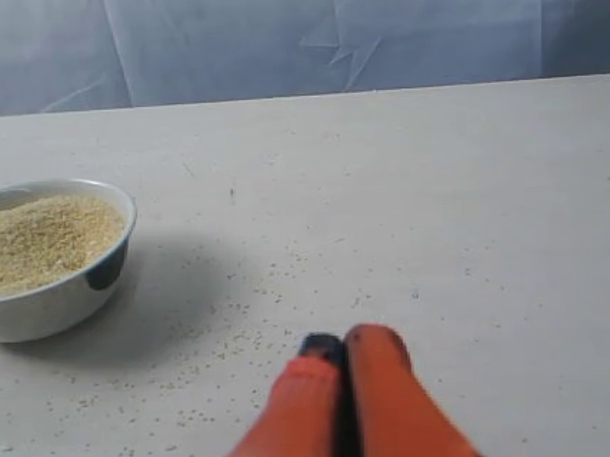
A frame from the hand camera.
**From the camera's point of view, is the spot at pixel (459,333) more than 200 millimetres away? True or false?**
true

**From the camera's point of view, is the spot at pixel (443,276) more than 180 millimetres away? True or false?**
true

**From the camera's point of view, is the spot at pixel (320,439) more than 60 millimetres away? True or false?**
true

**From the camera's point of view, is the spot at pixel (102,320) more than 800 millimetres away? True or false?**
false

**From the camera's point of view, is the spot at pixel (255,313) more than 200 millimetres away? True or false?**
true

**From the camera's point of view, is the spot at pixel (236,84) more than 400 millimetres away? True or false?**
true

